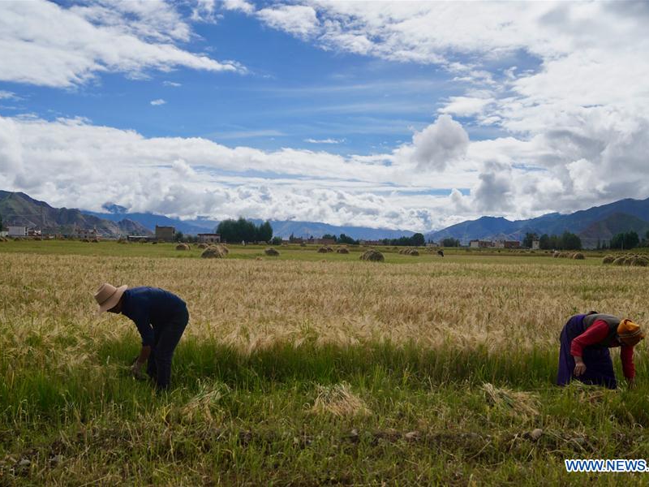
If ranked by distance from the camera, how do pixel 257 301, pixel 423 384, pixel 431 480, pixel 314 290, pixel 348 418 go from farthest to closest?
pixel 314 290, pixel 257 301, pixel 423 384, pixel 348 418, pixel 431 480

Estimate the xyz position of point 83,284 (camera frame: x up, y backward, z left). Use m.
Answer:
(-1.40, -17.56, 8.17)

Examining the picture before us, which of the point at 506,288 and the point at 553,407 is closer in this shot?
the point at 553,407

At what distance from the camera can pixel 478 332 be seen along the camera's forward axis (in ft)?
28.7

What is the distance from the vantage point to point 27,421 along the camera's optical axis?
5926 millimetres

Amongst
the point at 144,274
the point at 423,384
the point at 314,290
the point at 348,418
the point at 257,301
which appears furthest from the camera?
the point at 144,274

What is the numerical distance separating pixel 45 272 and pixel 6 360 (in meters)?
16.8

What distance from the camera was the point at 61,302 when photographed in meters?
13.1

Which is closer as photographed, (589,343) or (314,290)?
(589,343)

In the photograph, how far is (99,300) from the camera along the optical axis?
21.7 ft

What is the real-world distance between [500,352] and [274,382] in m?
3.46

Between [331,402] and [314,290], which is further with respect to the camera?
[314,290]

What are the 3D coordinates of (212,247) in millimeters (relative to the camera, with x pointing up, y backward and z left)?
(-471, -52302, 11297)

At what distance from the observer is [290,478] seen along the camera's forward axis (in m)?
4.81

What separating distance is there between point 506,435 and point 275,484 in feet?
8.43

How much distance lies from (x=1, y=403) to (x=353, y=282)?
15.2 m

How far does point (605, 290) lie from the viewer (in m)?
21.0

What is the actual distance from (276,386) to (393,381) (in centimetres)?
164

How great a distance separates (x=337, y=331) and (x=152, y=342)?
9.65ft

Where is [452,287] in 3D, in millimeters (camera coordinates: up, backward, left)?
(-1679, -19449, -4835)

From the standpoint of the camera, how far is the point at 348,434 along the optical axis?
18.2ft

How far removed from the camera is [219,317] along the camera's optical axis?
393 inches

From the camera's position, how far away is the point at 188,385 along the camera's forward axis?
717 centimetres
